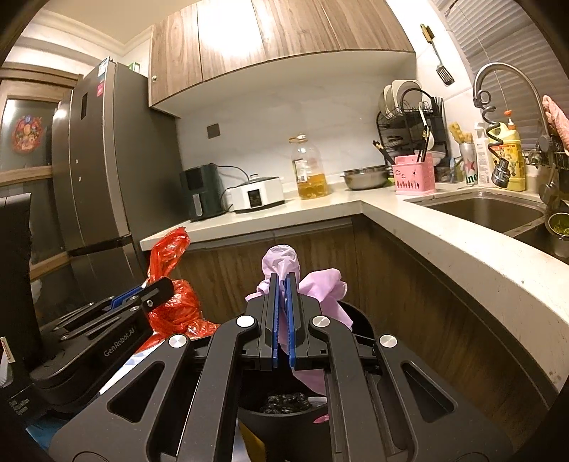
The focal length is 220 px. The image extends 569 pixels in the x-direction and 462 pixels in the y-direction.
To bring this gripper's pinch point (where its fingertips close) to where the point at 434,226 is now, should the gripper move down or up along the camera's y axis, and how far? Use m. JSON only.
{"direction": "up", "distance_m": 0.037}

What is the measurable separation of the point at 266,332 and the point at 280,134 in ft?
4.251

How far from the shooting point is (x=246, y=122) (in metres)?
1.231

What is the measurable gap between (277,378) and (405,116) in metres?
1.082

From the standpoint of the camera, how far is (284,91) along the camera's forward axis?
116.3 cm

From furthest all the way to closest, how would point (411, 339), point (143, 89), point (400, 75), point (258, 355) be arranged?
1. point (400, 75)
2. point (143, 89)
3. point (411, 339)
4. point (258, 355)

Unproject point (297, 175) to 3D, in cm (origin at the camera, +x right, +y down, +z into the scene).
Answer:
(7.8, -25.4, 107.1)

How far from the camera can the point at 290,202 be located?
111.6 centimetres

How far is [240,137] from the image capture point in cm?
125.5

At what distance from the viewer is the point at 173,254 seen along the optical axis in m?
0.179

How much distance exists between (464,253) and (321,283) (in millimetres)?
188

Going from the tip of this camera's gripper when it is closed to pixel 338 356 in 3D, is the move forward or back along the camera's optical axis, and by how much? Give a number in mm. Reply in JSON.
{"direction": "back", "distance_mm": 68}

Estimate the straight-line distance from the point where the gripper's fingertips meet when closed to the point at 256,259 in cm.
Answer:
70.7

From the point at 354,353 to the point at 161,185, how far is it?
1.276 meters

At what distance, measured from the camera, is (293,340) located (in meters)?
0.074

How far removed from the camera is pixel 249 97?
1192 millimetres

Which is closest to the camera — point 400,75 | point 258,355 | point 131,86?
point 258,355

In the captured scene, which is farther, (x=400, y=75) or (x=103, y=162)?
(x=400, y=75)

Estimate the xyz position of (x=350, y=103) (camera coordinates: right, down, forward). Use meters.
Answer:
(0.425, -0.759, 1.134)

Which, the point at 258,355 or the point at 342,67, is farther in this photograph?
the point at 342,67

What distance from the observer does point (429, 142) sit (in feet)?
2.335

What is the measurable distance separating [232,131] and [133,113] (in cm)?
63.8

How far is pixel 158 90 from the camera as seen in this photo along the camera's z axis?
894mm

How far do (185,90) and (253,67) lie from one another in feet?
1.237

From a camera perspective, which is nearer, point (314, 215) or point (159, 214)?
point (314, 215)

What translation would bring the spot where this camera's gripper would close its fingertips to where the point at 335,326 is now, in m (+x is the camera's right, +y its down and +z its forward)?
(0.020, 0.002, -0.053)

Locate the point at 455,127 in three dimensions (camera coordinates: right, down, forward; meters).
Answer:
(0.688, -0.392, 0.581)
